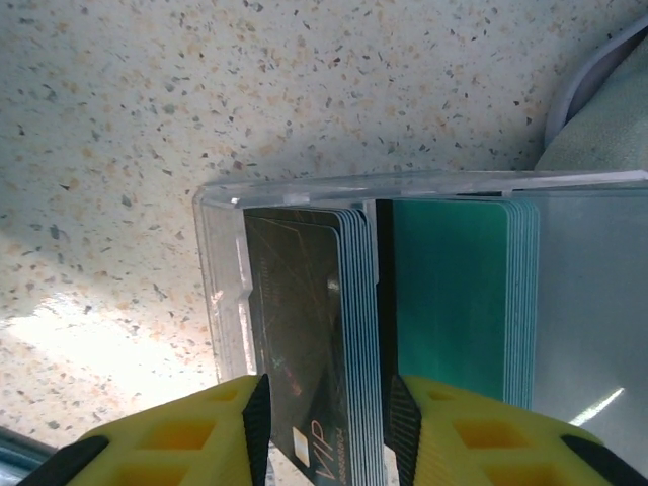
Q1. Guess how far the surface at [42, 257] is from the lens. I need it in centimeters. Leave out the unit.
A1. 13.7

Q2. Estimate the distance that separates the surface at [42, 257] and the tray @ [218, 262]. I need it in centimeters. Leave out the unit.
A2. 6.0

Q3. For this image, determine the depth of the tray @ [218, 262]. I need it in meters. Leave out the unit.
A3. 0.146

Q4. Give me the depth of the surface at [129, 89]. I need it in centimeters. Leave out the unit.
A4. 13.1

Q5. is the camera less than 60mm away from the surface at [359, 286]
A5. No

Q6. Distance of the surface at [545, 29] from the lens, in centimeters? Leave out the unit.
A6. 14.7

